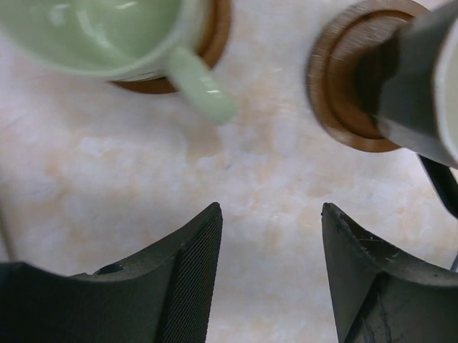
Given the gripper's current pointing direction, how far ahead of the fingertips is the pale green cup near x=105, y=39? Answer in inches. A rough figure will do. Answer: 5in
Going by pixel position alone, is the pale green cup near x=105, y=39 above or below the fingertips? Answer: Above
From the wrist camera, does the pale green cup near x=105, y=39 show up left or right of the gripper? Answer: Left
